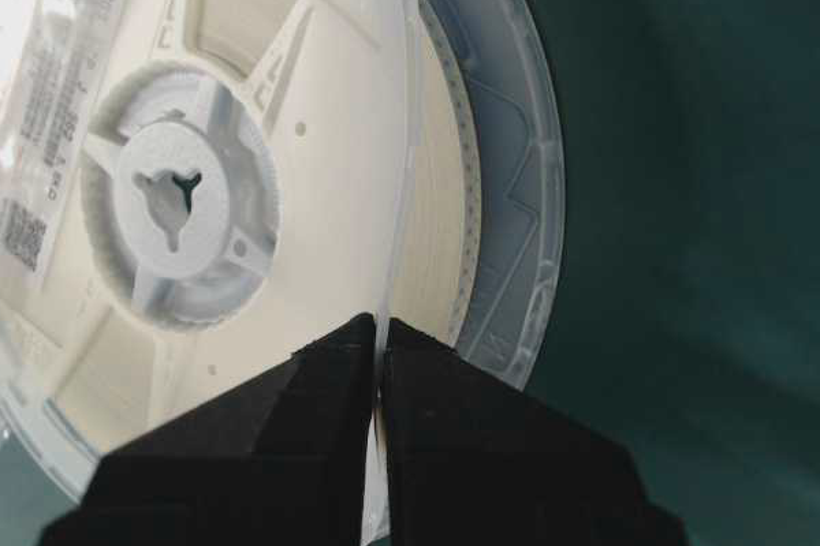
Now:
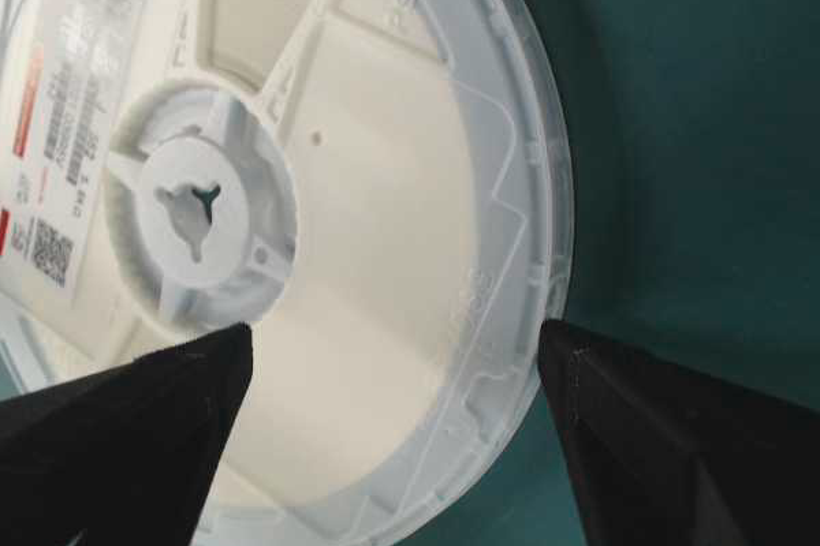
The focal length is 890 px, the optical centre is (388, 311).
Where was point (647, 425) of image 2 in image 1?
on the gripper
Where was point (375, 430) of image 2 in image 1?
out of view
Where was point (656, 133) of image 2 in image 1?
out of view
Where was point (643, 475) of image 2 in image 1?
on the gripper
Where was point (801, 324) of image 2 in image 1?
out of view
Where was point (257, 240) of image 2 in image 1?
moved
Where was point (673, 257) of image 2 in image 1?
out of view
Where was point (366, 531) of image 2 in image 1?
out of view
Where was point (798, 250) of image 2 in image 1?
out of view
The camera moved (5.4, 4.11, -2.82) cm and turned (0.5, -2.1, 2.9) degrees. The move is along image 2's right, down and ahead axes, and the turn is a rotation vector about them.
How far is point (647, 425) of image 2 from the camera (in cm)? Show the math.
Match in image 1: it moves with the camera, so can't triangulate
Estimated depth ~ 9.8 cm
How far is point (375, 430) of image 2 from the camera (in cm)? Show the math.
Match in image 1: out of view, so can't triangulate
Estimated depth ~ 19.4 cm
